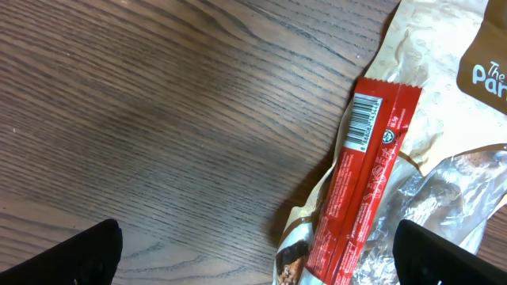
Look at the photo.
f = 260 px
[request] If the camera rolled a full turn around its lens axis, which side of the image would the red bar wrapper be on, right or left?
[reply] Right
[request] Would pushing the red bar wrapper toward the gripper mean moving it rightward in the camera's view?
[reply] No
